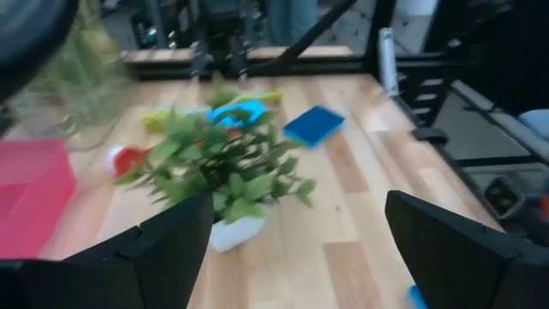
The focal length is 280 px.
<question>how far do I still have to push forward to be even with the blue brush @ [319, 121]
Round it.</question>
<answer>38 centimetres</answer>
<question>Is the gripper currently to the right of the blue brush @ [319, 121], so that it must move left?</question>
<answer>nope</answer>
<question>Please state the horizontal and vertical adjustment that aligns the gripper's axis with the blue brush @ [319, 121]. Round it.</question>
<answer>right: 6 centimetres and down: 5 centimetres</answer>
